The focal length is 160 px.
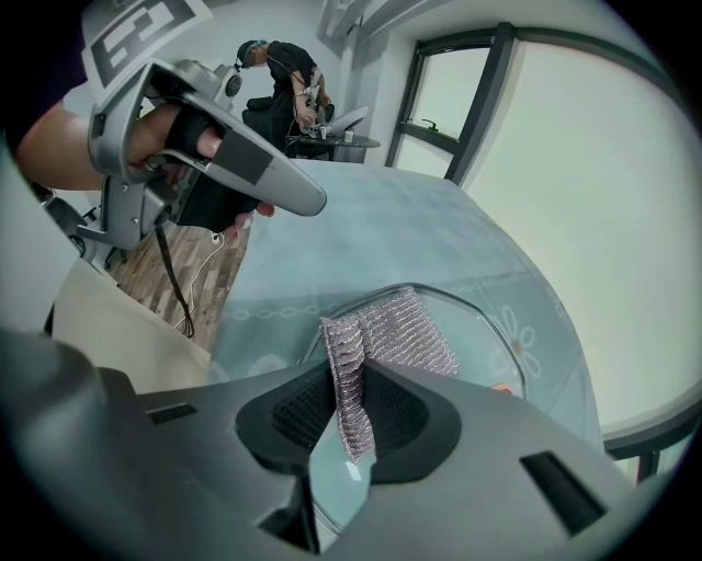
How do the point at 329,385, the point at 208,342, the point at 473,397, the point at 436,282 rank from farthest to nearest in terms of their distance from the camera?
1. the point at 208,342
2. the point at 436,282
3. the point at 329,385
4. the point at 473,397

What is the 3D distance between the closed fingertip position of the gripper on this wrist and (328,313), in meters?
0.08

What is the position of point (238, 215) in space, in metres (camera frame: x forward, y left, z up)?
(0.110, 0.084, 0.049)

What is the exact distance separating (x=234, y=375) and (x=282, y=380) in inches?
4.42

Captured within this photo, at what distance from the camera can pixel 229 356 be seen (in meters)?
0.14

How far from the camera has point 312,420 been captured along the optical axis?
70 mm

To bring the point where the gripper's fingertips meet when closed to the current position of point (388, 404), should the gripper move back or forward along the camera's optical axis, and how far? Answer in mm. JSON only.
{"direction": "back", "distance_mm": 36}

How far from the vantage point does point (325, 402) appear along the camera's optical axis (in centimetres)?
8.2

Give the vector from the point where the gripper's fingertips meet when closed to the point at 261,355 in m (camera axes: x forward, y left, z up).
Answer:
(0.042, 0.081, -0.026)

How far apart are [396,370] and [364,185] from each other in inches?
18.24

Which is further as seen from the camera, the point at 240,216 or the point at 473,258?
the point at 473,258

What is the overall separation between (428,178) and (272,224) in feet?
2.17

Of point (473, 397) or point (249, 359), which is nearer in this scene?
point (473, 397)

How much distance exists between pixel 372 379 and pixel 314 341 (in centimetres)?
9.3

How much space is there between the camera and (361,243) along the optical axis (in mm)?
270

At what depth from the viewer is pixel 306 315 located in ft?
0.60

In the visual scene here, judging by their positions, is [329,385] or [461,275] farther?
[461,275]

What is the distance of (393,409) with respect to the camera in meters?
0.07

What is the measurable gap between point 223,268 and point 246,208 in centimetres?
128.2

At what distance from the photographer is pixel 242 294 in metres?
0.18

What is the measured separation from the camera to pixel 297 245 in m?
0.25

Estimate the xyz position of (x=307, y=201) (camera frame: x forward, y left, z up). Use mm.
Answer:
(100, 26, 50)

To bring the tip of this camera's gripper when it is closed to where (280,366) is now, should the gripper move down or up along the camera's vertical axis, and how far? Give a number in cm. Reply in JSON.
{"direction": "down", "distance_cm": 3.4}

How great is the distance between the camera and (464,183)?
0.89 meters

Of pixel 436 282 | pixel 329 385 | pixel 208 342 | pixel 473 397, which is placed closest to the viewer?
pixel 473 397

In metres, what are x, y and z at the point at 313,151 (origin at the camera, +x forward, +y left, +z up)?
(1.740, 0.430, 1.578)
